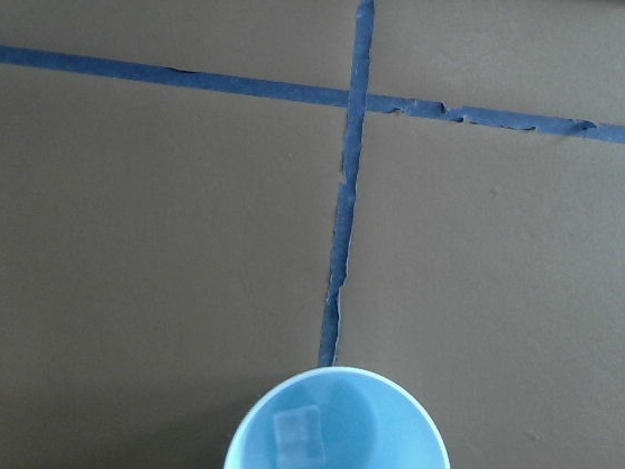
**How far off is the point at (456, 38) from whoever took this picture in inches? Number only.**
11.3

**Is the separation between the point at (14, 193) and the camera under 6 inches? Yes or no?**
No

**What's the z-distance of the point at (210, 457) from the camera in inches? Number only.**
9.9

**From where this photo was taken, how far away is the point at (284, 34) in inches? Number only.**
11.2

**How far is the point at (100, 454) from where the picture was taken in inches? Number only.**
9.9

